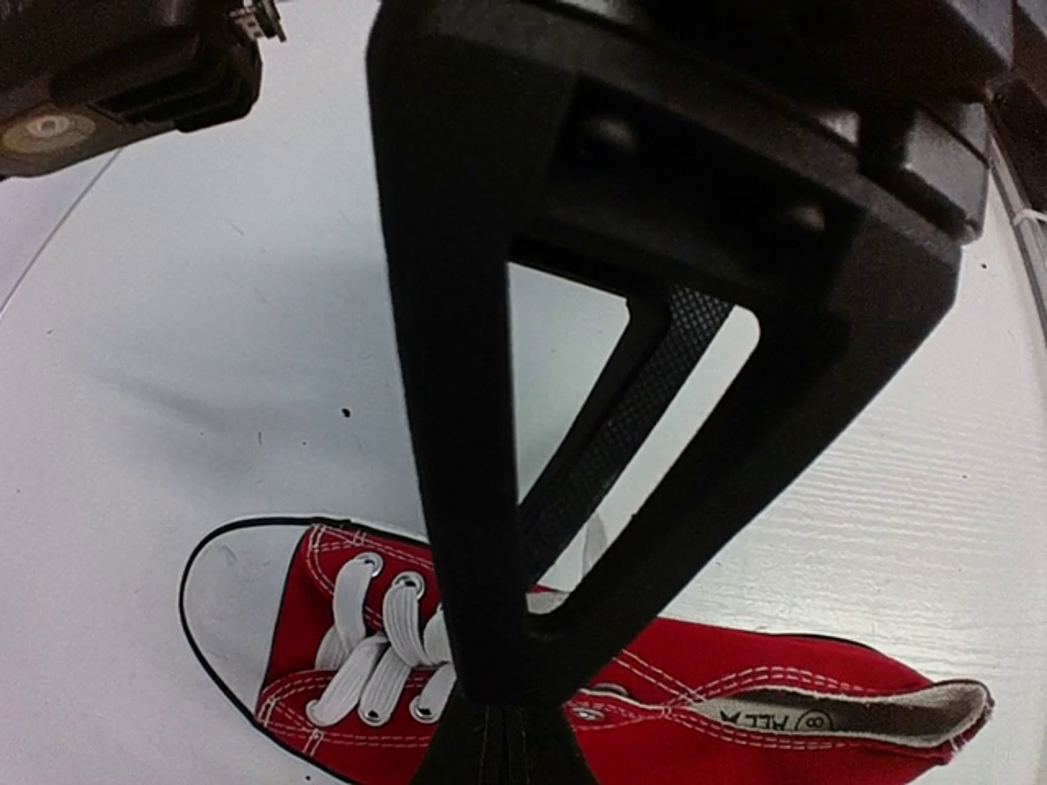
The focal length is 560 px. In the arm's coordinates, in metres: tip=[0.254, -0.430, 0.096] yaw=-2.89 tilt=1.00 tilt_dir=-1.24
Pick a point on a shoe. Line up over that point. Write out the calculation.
Shoe: pixel (314, 620)
Spot straight below the gripper: (511, 664)
Gap right in the image ≈ -0.066 m
Gap up in the image ≈ 0.013 m
Image right, in the arm's axes = (cos(yaw), sin(yaw)) = (cos(-2.89), sin(-2.89)) = (-0.969, -0.249)
Image up, in the arm's axes = (-sin(yaw), cos(yaw)) = (0.249, -0.969)
Move = gap right × image right + gap up × image up = -0.066 × (-0.969, -0.249) + 0.013 × (0.249, -0.969) = (0.067, 0.004) m
Target = tip + move = (0.254, -0.430) + (0.067, 0.004) = (0.321, -0.426) m
Distance to move = √(0.067² + 0.004²) = 0.067 m
Lined up before moving (within 0.02 m)? 0.067 ≥ 0.02, so no
